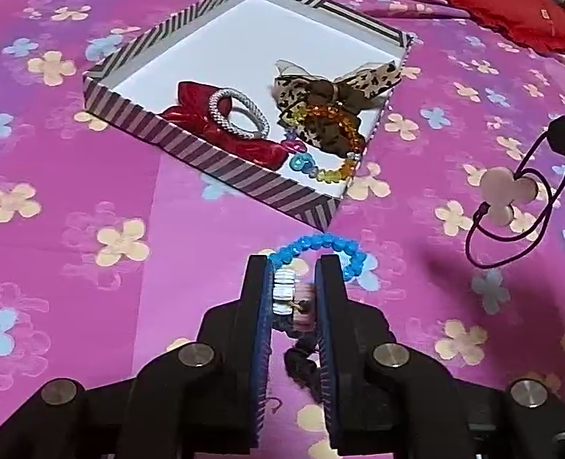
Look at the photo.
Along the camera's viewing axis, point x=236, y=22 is 19.0 in out.
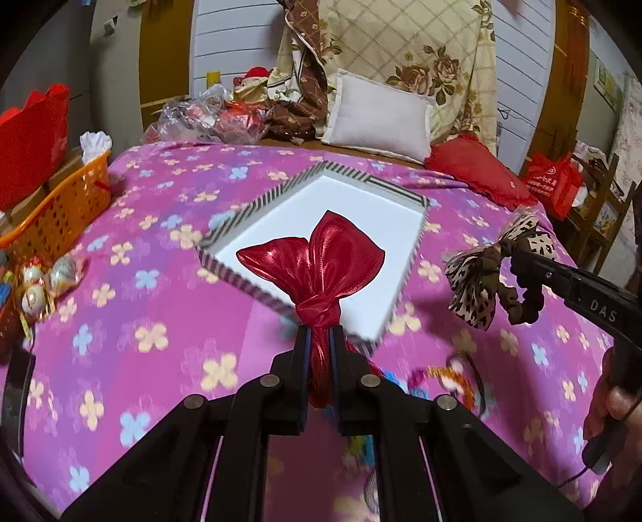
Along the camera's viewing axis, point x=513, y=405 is 7.3 in out.
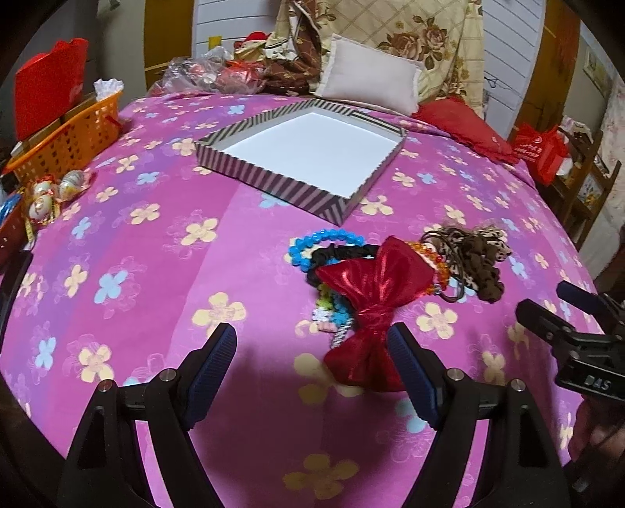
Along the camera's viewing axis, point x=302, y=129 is 15.1 in out.
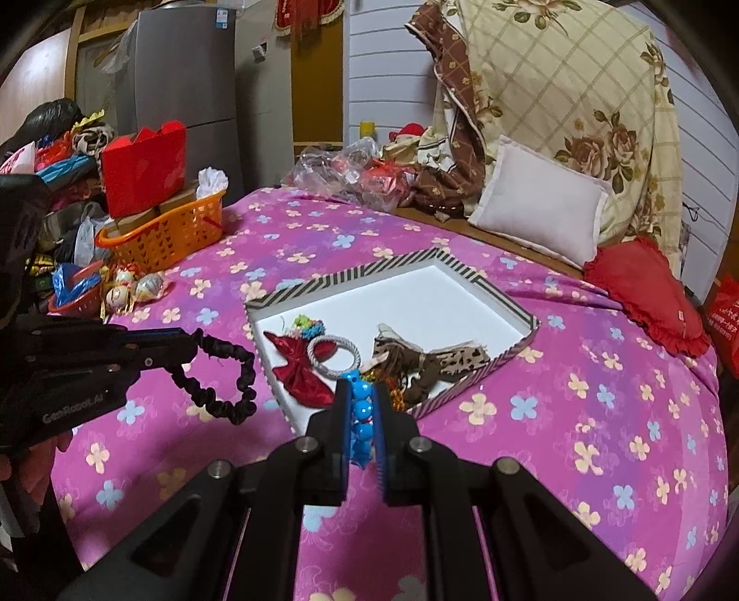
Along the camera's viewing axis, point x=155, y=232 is 17.5 in out.
